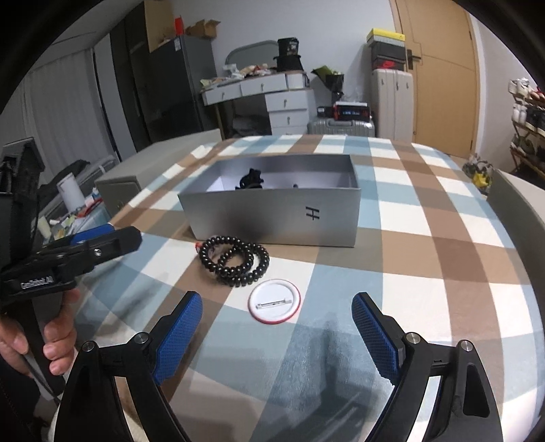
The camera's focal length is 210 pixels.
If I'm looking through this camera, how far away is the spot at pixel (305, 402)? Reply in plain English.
The camera is 9.9 centimetres from the spot at pixel (305, 402).
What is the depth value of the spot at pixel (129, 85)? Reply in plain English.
The spot at pixel (129, 85) sits about 153.6 centimetres away.
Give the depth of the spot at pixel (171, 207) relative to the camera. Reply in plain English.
I'd estimate 32.1 centimetres.
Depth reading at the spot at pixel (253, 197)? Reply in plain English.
18.4 centimetres.
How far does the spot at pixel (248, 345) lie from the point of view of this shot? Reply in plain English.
About 13.6 centimetres.
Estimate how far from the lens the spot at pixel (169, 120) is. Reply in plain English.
About 175.7 centimetres.
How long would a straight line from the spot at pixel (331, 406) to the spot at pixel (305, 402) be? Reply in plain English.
That's roughly 1.7 centimetres.
